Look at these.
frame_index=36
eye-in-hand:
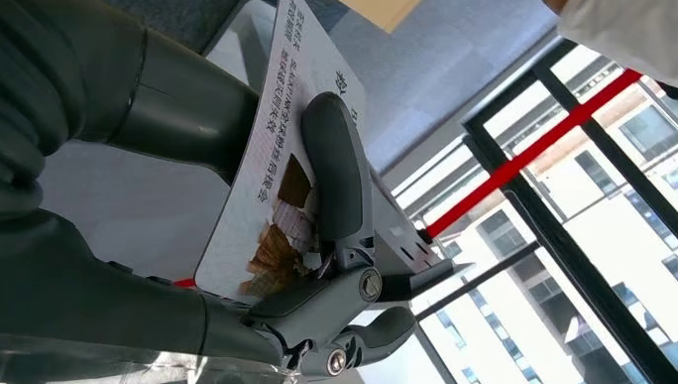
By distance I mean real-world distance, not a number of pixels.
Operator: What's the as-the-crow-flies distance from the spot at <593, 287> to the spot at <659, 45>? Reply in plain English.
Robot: The distance is about 7.9 ft.
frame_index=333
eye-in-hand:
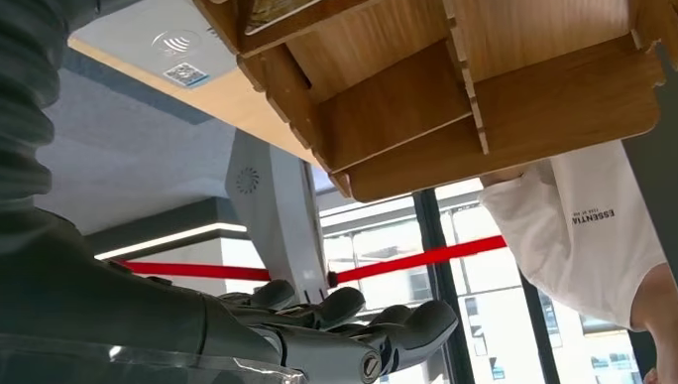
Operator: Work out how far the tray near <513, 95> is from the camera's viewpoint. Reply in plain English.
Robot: Roughly 0.8 ft.
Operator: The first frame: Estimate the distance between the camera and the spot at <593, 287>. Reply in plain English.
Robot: I'd say 8.6 ft.
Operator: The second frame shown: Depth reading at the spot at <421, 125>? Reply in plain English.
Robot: Looks like 0.8 ft.
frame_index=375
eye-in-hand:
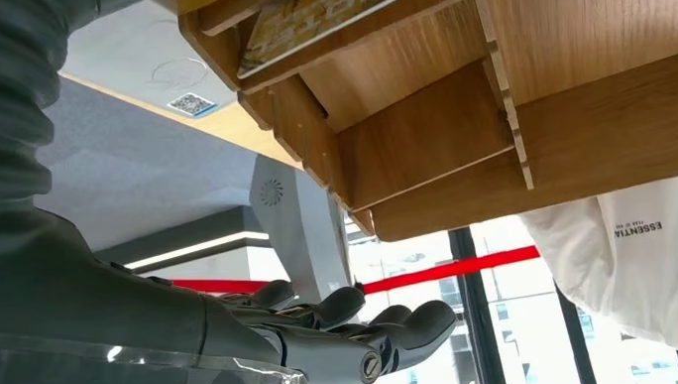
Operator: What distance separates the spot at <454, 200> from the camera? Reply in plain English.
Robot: I'd estimate 0.8 ft.
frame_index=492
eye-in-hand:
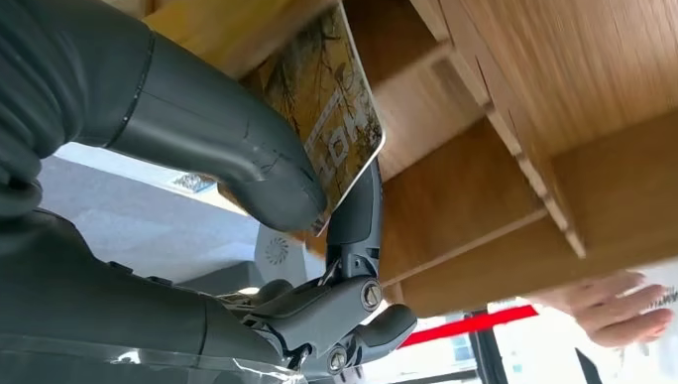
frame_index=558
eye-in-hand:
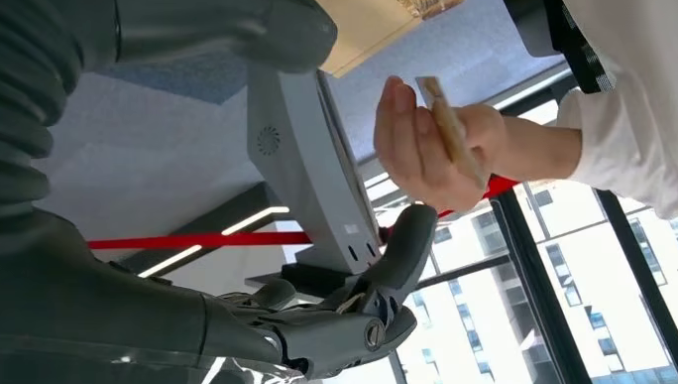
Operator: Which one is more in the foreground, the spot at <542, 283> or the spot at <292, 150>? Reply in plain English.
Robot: Closer: the spot at <292, 150>
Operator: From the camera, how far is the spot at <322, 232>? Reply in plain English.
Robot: The spot at <322, 232> sits about 3.8 ft away.
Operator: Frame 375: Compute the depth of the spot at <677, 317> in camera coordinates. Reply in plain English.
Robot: Depth: 2.2 ft.
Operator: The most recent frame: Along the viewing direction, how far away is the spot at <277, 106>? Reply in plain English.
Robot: 4.1 ft or so.
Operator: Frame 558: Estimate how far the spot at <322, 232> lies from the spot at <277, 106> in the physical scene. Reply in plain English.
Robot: Around 1.3 ft, point to point.
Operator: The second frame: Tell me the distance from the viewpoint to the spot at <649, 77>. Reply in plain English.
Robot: Depth: 0.8 ft.
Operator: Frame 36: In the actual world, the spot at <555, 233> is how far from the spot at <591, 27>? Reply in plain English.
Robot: Close to 7.7 ft.
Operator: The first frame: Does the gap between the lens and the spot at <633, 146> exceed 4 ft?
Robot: yes
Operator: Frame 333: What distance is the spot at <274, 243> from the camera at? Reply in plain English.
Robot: It's roughly 4.3 ft from the lens.
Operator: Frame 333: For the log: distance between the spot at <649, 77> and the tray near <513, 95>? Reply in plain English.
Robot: My estimate is 0.2 ft.
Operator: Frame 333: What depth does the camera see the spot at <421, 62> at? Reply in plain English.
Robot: Somewhere near 0.8 ft.
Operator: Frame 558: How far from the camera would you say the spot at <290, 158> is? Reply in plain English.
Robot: That's 4.0 ft.
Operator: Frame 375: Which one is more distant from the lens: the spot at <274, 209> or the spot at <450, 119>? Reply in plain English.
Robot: The spot at <274, 209>, it's more distant.
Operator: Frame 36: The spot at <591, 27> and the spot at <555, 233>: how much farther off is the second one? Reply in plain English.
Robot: 6.8 ft.
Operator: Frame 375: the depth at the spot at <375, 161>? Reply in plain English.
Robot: Estimated at 0.8 ft.
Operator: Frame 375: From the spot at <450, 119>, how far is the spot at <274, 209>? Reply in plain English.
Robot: Somewhere around 3.9 ft.
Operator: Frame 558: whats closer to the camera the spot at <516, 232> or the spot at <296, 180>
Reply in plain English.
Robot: The spot at <296, 180>, by the look of it.
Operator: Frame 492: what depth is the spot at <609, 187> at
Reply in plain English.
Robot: About 0.7 ft.
